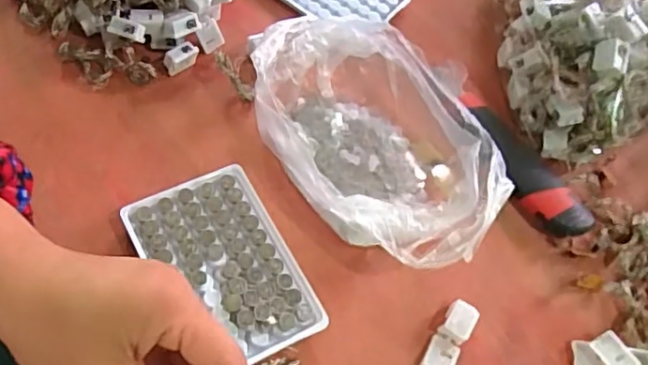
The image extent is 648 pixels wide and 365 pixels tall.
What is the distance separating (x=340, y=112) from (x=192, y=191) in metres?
0.149

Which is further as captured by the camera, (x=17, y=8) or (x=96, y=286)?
(x=17, y=8)

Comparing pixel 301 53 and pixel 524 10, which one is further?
pixel 524 10

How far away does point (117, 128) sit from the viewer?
430 mm

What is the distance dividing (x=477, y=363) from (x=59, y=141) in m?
0.335

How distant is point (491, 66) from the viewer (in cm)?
56.0

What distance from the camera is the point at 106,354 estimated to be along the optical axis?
0.236 meters

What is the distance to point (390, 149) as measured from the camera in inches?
19.14

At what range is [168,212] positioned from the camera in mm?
394

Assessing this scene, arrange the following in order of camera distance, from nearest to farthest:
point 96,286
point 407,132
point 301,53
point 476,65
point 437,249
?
point 96,286, point 437,249, point 301,53, point 407,132, point 476,65

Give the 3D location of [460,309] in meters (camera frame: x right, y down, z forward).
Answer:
(0.090, 0.085, 0.428)

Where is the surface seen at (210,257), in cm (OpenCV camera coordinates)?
(-7.7, 5.0, 39.1)

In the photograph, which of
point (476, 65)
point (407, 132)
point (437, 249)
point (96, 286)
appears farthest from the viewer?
point (476, 65)

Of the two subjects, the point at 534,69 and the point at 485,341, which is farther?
the point at 534,69

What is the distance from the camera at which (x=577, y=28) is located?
1.652 feet

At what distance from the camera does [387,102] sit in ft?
1.648

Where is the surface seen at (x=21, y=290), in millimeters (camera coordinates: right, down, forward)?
(-128, 46, 235)

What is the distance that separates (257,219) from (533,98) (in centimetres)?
26.6

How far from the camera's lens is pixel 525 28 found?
1.747ft

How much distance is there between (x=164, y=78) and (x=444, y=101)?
8.72 inches

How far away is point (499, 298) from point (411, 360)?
0.084 meters

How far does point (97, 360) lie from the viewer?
0.235 metres

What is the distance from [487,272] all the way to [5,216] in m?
0.333
